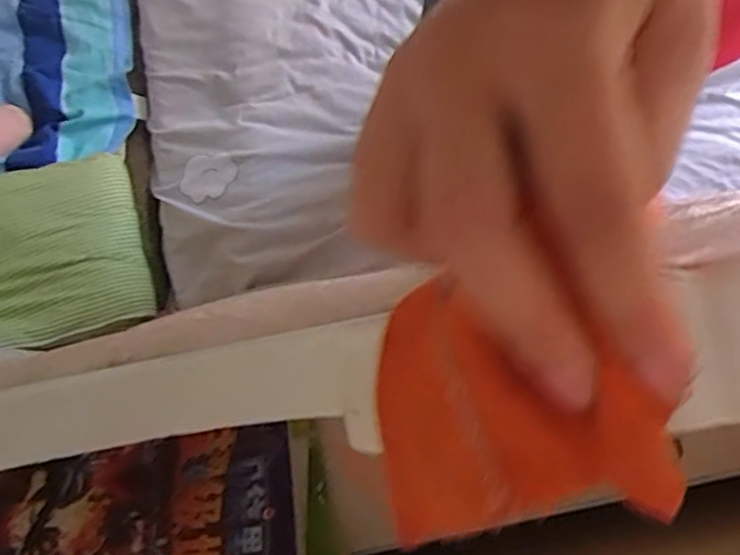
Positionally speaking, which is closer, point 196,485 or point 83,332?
point 196,485

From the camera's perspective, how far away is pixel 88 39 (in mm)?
1184

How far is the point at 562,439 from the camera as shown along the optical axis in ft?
0.520

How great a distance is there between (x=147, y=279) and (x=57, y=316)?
13.9 cm

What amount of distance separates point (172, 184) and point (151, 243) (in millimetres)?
120

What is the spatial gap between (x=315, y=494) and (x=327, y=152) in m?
0.697

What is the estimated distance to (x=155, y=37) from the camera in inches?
46.97

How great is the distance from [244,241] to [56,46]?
60.2 cm

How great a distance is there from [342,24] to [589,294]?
3.528 feet

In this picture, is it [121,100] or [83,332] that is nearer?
[83,332]

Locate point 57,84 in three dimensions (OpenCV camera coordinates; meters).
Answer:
(-0.518, -0.319, 1.154)

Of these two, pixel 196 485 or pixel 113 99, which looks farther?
pixel 113 99

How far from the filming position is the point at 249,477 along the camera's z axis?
45.0 cm

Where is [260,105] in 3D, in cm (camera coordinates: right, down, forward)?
(-17.4, -27.3, 110.3)

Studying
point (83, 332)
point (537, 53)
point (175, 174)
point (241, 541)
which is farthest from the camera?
point (175, 174)

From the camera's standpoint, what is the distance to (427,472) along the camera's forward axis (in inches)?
6.67

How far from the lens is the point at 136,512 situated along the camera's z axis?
44.4cm

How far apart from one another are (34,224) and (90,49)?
1.174 feet

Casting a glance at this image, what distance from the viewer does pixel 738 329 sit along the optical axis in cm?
15.4

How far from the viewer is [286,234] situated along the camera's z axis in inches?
40.47

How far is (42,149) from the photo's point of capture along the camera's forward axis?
1098 millimetres

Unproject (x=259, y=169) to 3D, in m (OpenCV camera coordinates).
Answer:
(-0.170, -0.166, 1.073)

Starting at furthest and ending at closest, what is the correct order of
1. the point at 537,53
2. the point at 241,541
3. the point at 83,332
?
the point at 83,332 > the point at 241,541 > the point at 537,53
